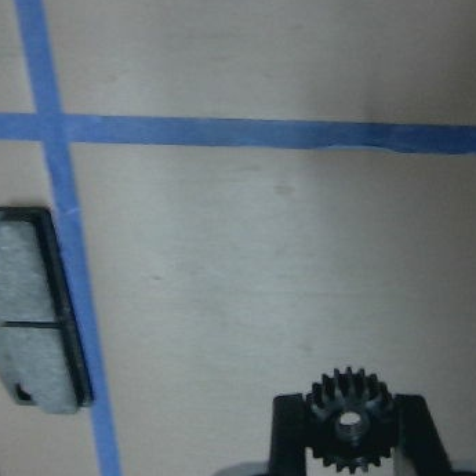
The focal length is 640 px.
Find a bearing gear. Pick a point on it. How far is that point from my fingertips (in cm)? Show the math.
Where the fingertips would meet: at (348, 434), depth ≈ 16.0 cm
Bearing gear: at (352, 429), depth ≈ 14.6 cm
Ahead = object depth − fingertip depth = 14.6 − 16.0 = -1.4 cm
Right of the fingertips ≈ 0.0 cm
Down from the fingertips ≈ -0.6 cm
Straight-line distance = √(ahead² + right² + down²) = √((-1.4)² + 0.0² + (-0.6)²) = 1.5 cm
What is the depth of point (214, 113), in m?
0.22
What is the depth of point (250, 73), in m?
0.21
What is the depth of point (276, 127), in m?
0.22
